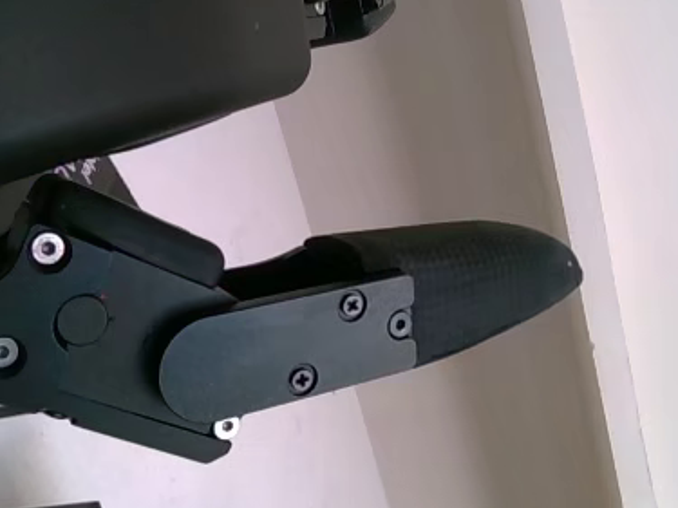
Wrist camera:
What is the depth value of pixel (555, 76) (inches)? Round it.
Approximately 10 inches

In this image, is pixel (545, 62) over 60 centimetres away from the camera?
No

